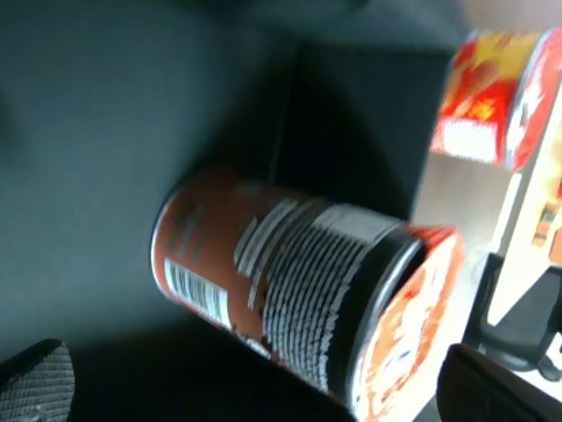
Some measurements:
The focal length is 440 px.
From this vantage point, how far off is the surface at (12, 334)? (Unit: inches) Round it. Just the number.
6

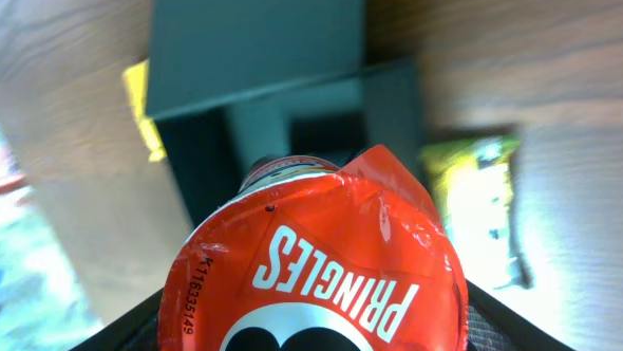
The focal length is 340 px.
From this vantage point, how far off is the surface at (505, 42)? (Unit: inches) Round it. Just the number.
8

